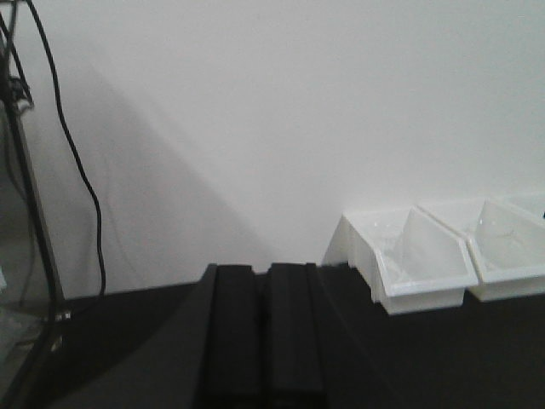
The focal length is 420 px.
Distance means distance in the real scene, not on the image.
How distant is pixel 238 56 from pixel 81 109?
299 millimetres

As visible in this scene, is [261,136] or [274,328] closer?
[274,328]

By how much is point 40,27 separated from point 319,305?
0.797 m

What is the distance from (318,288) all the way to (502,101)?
0.899 metres

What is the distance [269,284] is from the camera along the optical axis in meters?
0.102

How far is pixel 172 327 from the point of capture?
0.086m

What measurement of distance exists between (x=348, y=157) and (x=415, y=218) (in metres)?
0.182

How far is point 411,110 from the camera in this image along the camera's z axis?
83.1 cm

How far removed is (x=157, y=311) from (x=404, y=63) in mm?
659

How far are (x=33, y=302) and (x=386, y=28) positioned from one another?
0.760 meters

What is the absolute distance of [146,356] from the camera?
76 millimetres

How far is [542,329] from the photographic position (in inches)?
25.19

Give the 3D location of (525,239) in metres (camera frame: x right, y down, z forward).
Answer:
(0.474, 0.096, 0.764)

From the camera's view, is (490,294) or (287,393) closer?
(287,393)

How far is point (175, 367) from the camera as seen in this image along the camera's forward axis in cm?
7.2

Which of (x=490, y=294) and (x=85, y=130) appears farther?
(x=85, y=130)

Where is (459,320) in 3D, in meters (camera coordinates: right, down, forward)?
(0.313, 0.215, 0.675)

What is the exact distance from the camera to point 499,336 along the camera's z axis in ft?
2.080

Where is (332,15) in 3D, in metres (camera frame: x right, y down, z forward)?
(0.126, -0.311, 0.771)

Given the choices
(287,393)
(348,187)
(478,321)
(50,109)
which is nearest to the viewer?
(287,393)

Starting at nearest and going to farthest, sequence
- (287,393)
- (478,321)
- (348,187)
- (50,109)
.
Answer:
(287,393), (478,321), (50,109), (348,187)

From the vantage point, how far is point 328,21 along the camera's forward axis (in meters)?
0.772

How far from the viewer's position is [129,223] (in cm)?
82.6
